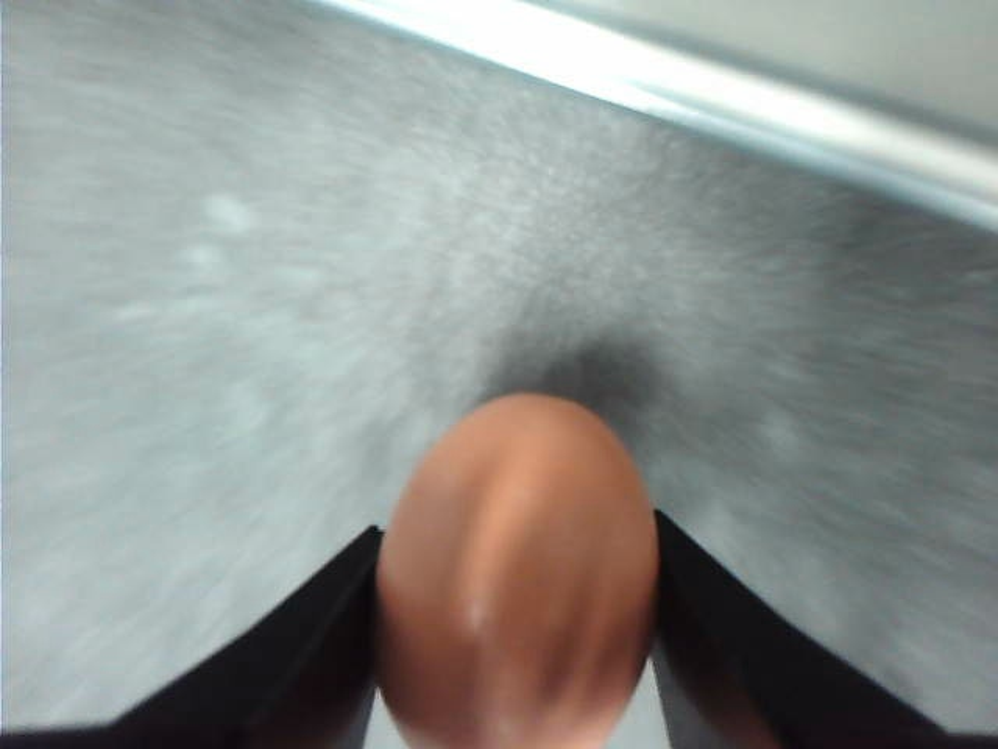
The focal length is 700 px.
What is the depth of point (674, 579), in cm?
9.6
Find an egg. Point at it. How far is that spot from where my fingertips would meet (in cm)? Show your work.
Where the fingertips would meet: pixel (517, 541), depth ≈ 12.3 cm
Egg: pixel (518, 576), depth ≈ 8.6 cm
Ahead = object depth − fingertip depth = 8.6 − 12.3 = -3.7 cm
Right of the fingertips ≈ 0.0 cm
Down from the fingertips ≈ -0.5 cm
Total distance = √(ahead² + right² + down²) = √((-3.7)² + 0.0² + (-0.5)²) = 3.7 cm
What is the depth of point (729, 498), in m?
0.14
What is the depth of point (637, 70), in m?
0.12
